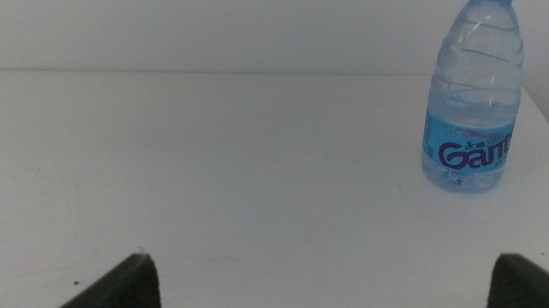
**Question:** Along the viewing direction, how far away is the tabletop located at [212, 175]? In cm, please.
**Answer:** The tabletop located at [212, 175] lies at roughly 45.5 cm from the camera.

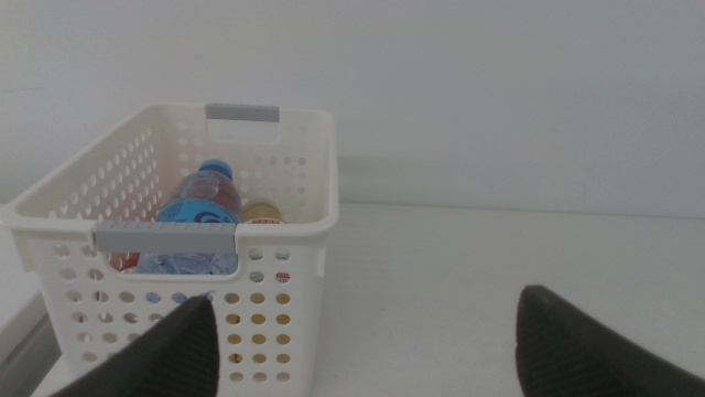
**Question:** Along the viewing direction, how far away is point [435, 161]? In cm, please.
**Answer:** Point [435, 161] lies at roughly 63.1 cm from the camera.

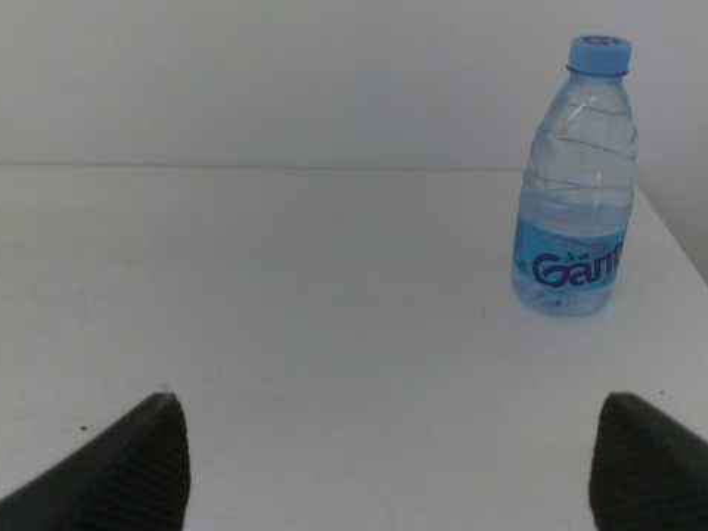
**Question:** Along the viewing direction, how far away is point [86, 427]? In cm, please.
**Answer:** Point [86, 427] lies at roughly 34.5 cm from the camera.

